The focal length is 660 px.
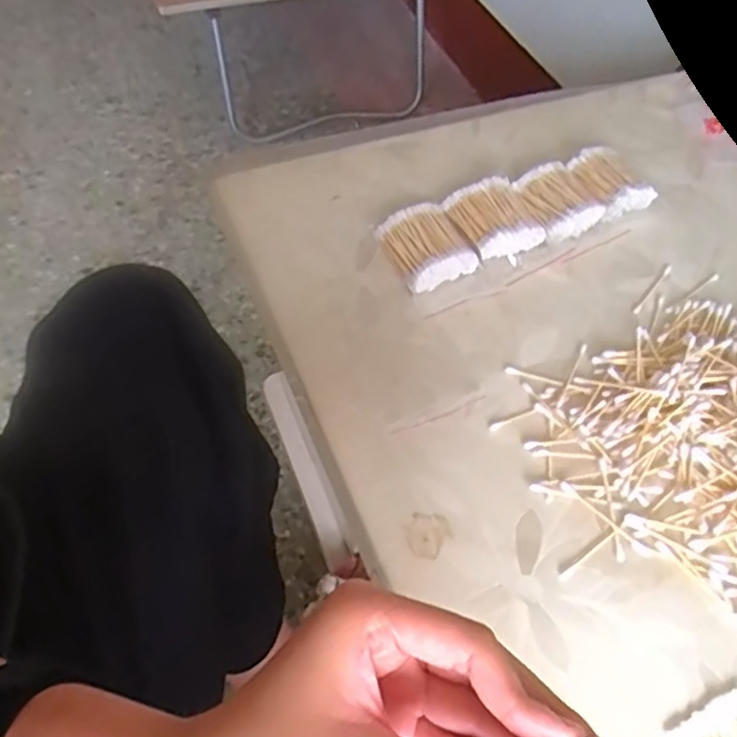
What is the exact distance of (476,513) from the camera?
0.44 meters

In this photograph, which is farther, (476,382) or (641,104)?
(641,104)

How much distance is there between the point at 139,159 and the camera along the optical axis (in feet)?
4.04

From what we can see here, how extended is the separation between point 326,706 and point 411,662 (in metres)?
0.04

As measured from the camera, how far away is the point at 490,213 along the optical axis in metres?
0.57

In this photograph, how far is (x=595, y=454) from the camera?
0.46 metres

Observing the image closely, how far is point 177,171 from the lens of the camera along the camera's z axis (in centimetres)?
122.5

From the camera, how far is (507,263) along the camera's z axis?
55.6 cm

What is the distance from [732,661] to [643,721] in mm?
70

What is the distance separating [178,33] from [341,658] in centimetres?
157.5

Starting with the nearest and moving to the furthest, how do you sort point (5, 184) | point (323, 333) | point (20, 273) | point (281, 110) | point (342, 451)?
point (342, 451), point (323, 333), point (20, 273), point (5, 184), point (281, 110)

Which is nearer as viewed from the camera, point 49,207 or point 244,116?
point 49,207

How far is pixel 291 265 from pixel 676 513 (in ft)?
1.14

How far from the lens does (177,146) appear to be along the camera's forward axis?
126.9cm

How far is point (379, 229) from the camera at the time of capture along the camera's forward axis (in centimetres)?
56.1

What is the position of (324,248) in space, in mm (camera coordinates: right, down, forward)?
(-38, -104, 568)

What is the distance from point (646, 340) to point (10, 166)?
120.2 cm

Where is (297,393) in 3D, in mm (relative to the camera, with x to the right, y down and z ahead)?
(-53, 18, 492)

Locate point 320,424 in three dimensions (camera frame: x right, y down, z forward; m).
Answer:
(-0.035, 0.040, 0.474)

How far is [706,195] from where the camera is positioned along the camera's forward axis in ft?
2.09

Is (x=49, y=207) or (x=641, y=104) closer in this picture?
(x=641, y=104)

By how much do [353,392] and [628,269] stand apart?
10.49 inches

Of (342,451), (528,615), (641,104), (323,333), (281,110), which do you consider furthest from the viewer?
(281,110)
